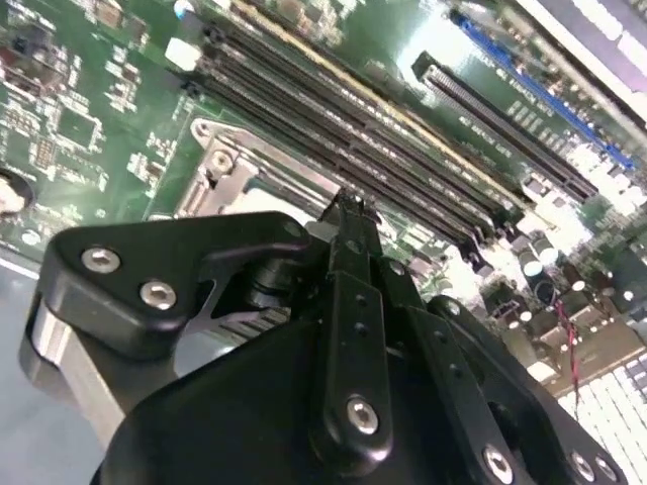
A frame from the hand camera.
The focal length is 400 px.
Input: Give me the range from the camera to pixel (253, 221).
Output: 10.4 cm
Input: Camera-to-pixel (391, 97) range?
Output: 15.1 cm
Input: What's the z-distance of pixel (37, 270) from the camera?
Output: 21.1 cm
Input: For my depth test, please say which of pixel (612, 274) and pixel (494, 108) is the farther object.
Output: pixel (612, 274)
